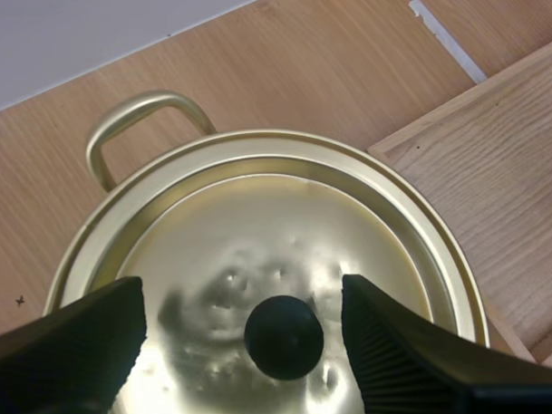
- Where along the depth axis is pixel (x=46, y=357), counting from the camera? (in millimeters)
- 70 mm
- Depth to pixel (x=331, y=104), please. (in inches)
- 9.8 in
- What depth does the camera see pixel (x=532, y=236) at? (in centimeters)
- 22.5 cm
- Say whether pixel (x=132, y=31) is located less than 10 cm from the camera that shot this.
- No
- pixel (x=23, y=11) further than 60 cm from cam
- No
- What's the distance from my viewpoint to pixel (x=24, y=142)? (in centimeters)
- 22.0 cm
